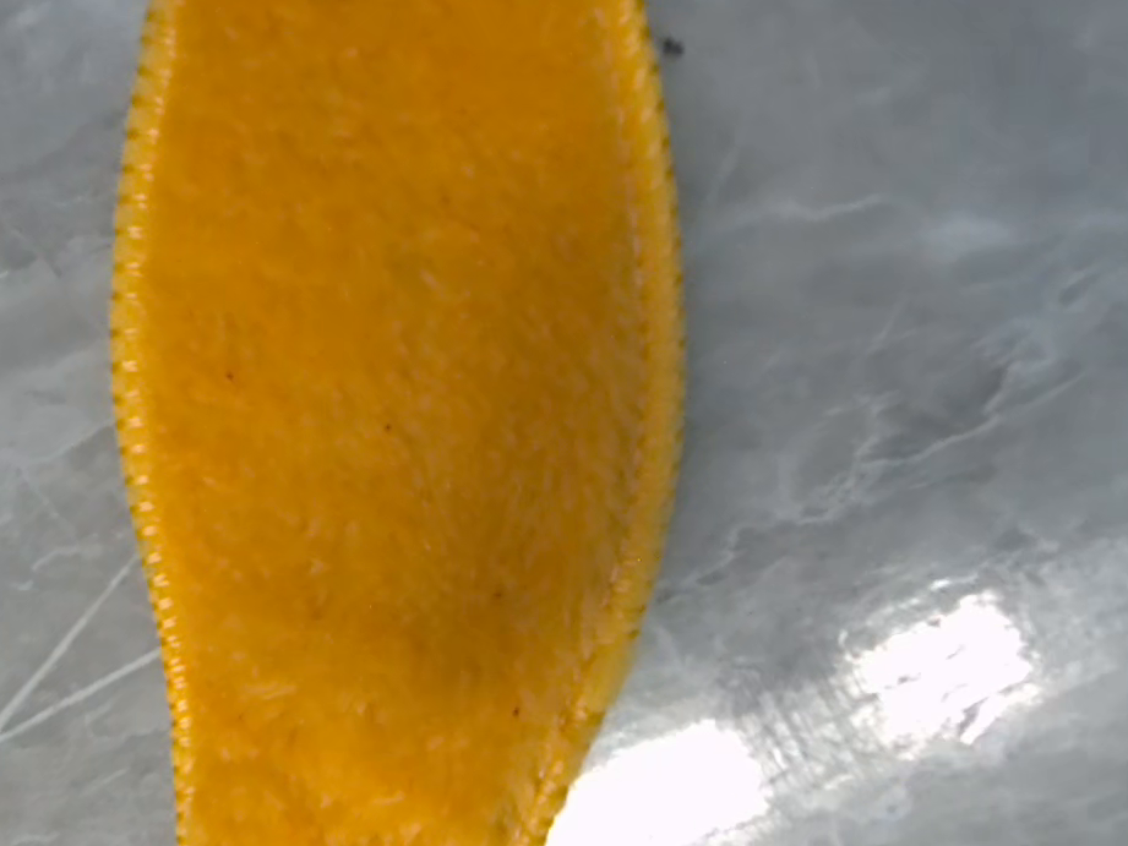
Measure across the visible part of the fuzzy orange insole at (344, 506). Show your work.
Physical span ~ 8.1 cm
Opposite edges: (134, 506), (666, 506)
Span in the image = 666 - 134 = 532 px
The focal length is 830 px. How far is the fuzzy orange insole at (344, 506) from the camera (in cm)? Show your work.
Distance from the camera = focal length * physical span / span in the image = 830 * 8.1 / 532 = 12.6 cm
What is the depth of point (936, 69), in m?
0.10
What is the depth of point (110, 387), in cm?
12.5
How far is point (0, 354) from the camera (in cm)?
12.6
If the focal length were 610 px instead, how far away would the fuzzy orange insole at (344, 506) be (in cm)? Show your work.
Distance from the camera = focal length * physical span / span in the image = 610 * 8.1 / 532 = 9.3 cm
